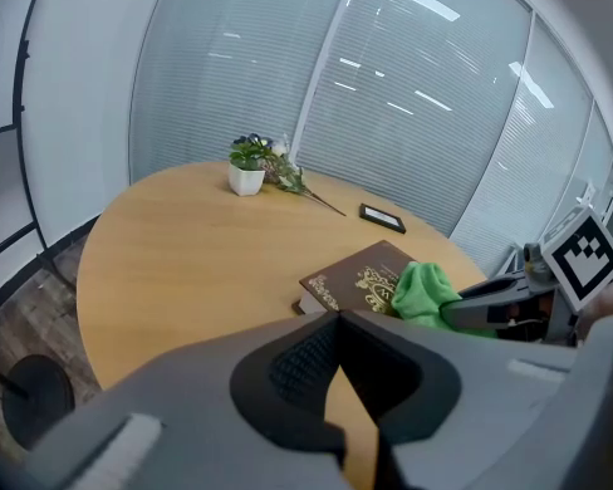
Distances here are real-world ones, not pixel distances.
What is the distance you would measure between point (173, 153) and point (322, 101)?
845mm

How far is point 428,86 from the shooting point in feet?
1.961

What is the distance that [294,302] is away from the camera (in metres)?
0.241

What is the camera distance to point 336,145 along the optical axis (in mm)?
825

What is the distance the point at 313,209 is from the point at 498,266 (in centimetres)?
176.0

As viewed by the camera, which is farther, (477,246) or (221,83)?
(477,246)

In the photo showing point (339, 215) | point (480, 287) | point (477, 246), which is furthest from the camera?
point (477, 246)

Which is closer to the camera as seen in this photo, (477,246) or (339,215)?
(339,215)

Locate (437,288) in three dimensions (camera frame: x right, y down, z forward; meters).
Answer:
(0.148, 0.054, 0.185)

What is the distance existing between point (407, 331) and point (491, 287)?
0.657ft

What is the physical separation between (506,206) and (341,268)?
4.919 feet

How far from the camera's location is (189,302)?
0.202m

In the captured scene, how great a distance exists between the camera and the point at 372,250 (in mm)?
303

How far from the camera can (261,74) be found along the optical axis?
2.195 feet

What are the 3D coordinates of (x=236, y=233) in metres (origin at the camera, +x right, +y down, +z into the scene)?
(-0.122, -0.019, 0.329)

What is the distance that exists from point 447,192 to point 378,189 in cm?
43.5

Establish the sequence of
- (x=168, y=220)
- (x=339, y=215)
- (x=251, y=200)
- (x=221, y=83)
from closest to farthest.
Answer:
(x=168, y=220) < (x=251, y=200) < (x=339, y=215) < (x=221, y=83)

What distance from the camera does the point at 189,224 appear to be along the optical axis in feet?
1.017

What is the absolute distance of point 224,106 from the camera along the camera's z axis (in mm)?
757

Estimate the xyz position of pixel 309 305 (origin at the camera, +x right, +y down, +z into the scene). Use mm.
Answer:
(2, 69, 213)

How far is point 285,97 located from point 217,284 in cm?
86.5

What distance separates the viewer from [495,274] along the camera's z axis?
1194 mm

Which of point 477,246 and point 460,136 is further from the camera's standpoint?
point 477,246
